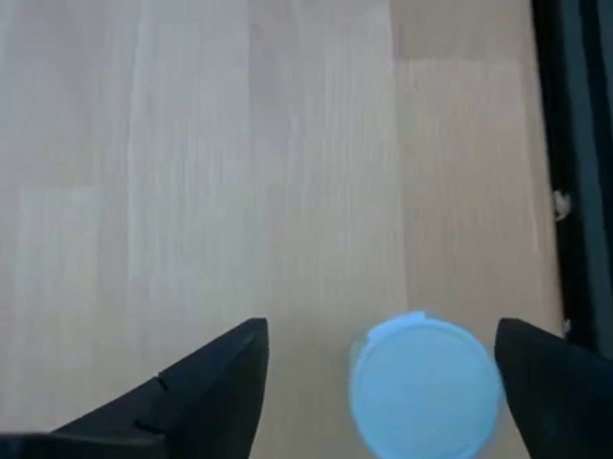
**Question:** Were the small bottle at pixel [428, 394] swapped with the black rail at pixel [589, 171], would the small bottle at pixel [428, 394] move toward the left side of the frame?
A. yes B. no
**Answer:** B.

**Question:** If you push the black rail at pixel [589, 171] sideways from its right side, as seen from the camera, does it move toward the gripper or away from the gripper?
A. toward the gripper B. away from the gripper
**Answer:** A.

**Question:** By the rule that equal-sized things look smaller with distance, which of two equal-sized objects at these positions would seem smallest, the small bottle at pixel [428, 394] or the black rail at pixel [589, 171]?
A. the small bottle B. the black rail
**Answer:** B.

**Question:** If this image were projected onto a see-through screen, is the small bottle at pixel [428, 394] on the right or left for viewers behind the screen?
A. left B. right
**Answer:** A.

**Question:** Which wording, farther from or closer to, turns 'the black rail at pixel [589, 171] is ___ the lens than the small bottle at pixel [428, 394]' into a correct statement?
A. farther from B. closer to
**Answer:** A.

